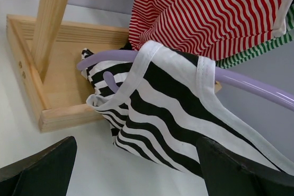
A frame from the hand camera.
Operator: What distance lies between the strap at pixel (x=205, y=75) and the tips of the gripper, in mm? Leave out the unit.
Robot: 70
